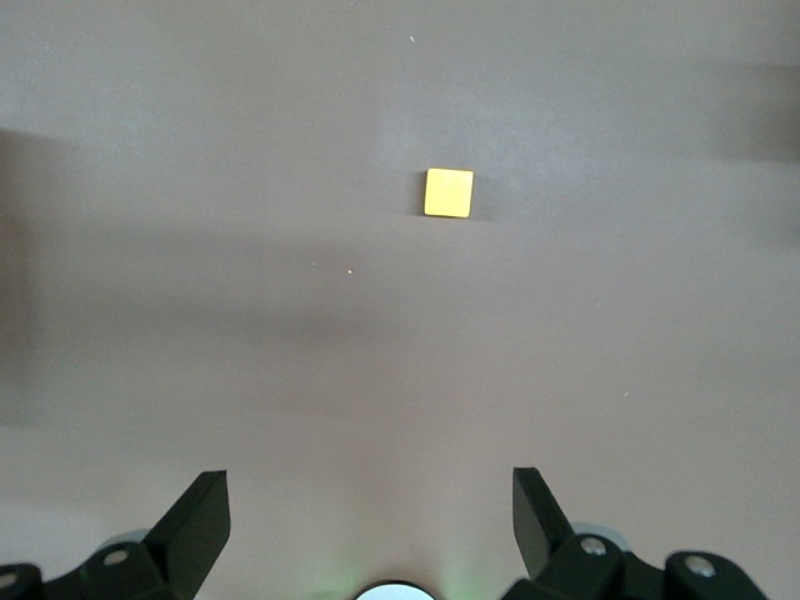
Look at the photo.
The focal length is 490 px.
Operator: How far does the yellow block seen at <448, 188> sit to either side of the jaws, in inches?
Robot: Roughly 2.5 inches to the right.
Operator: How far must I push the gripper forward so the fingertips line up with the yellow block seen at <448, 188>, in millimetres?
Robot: I'd say 391 millimetres.
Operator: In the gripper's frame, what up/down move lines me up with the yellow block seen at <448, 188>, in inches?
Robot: Go 5.6 inches up.
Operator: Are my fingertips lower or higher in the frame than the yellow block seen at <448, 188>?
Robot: In the frame, the fingertips appear lower than the yellow block seen at <448, 188>.
